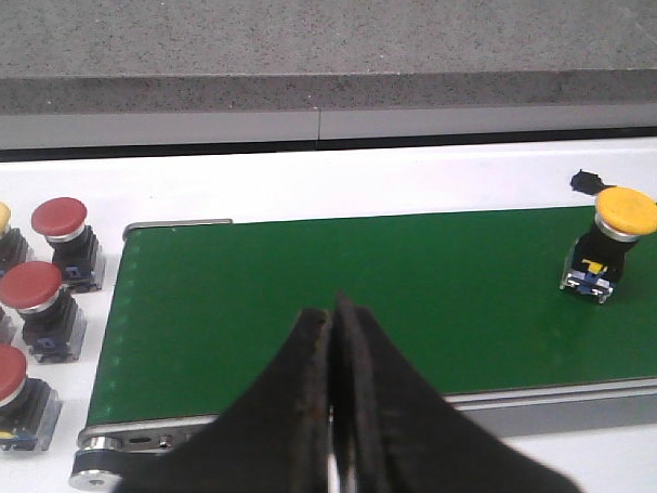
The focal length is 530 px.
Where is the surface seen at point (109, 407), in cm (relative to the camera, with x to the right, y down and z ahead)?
(-12.4, 9.1, 31.0)

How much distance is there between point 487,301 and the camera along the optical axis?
368 millimetres

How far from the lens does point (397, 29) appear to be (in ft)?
1.877

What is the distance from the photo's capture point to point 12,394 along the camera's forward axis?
31.4 cm

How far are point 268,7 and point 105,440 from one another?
48.0 centimetres

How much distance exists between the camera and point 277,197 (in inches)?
20.70

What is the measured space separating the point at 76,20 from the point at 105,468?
464 millimetres

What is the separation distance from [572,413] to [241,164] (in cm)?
37.5

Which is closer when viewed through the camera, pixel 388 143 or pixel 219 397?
pixel 219 397

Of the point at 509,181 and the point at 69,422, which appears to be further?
the point at 509,181

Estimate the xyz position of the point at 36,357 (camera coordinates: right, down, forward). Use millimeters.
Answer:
(-210, 79, 392)

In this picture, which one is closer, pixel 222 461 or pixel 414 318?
pixel 222 461

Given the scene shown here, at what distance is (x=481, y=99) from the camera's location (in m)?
0.544

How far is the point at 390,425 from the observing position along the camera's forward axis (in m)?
0.069

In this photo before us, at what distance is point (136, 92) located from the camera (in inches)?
19.72

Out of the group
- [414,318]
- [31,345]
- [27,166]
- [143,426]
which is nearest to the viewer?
[143,426]

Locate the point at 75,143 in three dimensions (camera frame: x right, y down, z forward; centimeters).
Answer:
(-25.8, -10.5, 54.6)

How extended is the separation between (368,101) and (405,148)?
79mm

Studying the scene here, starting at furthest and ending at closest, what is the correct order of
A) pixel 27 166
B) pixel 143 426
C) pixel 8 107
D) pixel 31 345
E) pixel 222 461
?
pixel 27 166, pixel 8 107, pixel 31 345, pixel 143 426, pixel 222 461

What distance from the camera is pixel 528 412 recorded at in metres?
0.356

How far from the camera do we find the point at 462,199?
1.759 feet

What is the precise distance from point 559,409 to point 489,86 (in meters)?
0.320

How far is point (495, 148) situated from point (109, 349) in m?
0.446
